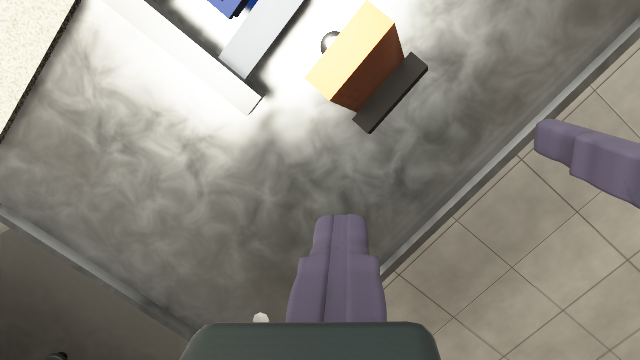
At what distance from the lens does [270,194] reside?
1.937 ft

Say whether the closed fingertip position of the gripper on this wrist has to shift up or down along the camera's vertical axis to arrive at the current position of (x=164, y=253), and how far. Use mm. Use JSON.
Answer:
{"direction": "down", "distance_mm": 101}

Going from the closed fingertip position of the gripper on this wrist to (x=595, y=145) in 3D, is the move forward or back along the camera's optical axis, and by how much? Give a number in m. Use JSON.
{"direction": "back", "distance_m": 0.019}

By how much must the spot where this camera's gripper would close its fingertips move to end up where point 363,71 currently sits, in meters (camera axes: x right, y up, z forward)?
(0.029, 0.119, 0.163)

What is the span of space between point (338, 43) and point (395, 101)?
139 mm

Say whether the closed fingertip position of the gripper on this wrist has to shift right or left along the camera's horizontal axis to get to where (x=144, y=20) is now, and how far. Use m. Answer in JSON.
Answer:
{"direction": "left", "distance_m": 0.207}

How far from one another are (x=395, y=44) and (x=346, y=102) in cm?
6.9

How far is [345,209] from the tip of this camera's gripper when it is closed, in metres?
0.43

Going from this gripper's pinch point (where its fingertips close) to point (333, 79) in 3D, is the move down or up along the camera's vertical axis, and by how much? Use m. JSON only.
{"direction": "up", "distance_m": 0.108}

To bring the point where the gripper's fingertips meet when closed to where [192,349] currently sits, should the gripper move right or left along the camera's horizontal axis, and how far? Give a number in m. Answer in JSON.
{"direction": "left", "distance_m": 0.025}

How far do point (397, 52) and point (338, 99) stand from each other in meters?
0.09

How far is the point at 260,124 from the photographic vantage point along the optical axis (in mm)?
555

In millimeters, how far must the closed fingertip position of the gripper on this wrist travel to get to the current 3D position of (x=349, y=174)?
413

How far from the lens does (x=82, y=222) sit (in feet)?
2.01

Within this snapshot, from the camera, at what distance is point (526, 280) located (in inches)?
65.39

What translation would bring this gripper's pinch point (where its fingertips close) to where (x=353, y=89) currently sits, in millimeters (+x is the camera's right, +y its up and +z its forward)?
(22, 108, 182)

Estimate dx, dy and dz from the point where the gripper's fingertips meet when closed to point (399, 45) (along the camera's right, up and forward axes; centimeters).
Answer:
(6.7, 15.3, 19.3)

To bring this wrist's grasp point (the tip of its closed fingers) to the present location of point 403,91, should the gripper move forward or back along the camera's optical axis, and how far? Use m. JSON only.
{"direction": "forward", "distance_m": 0.256}

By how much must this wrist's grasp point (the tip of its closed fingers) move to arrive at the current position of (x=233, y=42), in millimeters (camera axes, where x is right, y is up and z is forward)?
(-113, 187, 276)

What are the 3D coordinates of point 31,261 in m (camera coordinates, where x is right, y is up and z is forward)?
(-0.923, -0.261, 1.191)
